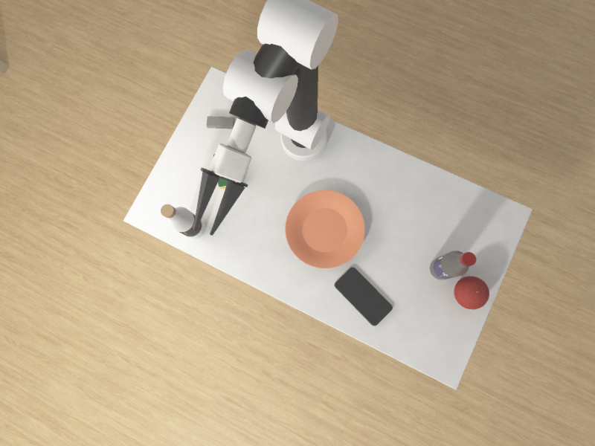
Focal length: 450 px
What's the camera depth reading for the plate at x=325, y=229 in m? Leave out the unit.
1.23
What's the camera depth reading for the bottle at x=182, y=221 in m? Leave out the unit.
1.09
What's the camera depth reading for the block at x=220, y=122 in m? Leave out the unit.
1.29
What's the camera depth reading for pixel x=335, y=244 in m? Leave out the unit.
1.22
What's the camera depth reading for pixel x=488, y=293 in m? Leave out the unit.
1.12
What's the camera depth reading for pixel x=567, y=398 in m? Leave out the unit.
1.76
